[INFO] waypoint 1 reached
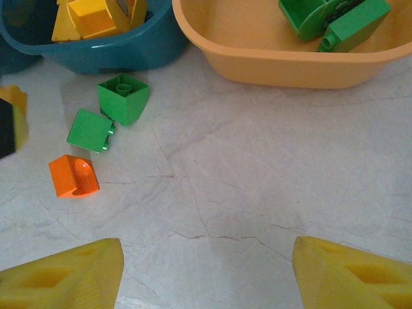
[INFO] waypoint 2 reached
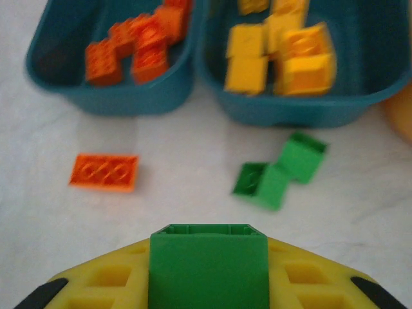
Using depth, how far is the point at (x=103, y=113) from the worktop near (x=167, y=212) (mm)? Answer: 124 millimetres
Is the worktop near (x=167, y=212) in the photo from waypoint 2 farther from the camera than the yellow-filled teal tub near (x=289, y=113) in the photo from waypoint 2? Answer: Yep
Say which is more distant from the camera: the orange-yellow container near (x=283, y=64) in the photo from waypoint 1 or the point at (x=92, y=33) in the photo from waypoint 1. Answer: The point at (x=92, y=33) in the photo from waypoint 1
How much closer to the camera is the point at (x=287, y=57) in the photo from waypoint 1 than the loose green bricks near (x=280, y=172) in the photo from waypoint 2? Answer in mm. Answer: 65 millimetres
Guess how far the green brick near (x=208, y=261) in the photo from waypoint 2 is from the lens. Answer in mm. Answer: 63 millimetres
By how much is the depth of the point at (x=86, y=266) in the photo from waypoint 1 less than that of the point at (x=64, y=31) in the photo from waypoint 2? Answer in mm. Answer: 211 millimetres
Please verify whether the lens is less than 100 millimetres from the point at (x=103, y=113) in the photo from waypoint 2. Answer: Nope
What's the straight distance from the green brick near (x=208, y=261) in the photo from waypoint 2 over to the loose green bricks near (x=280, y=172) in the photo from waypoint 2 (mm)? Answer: 157 millimetres
